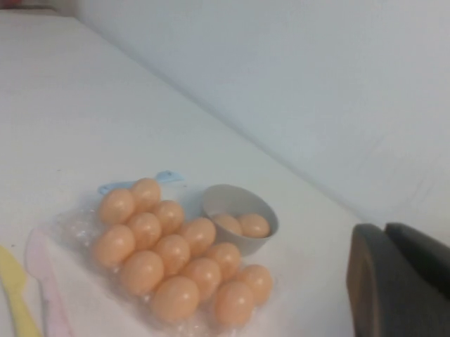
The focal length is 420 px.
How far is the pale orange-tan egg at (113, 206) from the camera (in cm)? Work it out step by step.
Real span ≈ 4.3 cm
Opposite edges: (99, 206), (134, 206)
Apparent span = 134 − 99 = 35 px
Distance = focal length × real span ÷ apparent span = 420 × 4.3 ÷ 35 = 51.6 cm
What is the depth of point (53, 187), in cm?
58.2
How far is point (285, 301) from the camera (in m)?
0.55
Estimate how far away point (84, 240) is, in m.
0.51
